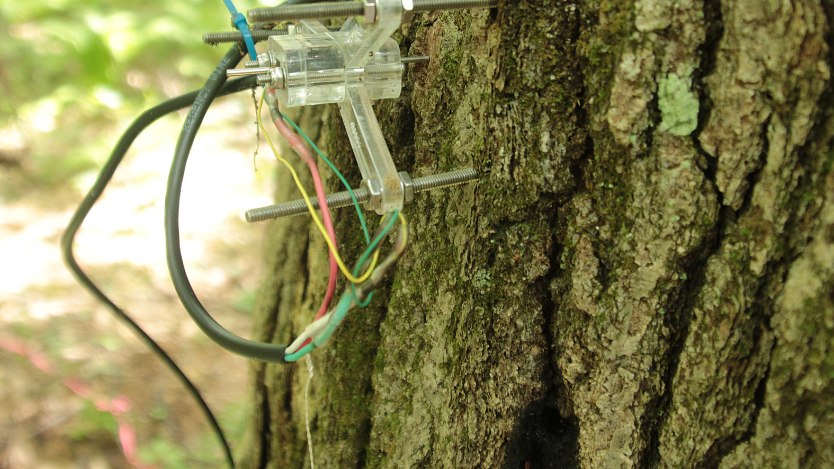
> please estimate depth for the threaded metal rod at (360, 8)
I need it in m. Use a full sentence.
The range from the camera to the threaded metal rod at (360, 8) is 0.309 meters.
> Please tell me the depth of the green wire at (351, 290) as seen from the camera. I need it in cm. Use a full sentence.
The green wire at (351, 290) has a depth from the camera of 32.5 centimeters.
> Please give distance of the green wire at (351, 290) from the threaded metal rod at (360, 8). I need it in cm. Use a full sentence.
The distance from the green wire at (351, 290) to the threaded metal rod at (360, 8) is 10.9 centimeters.
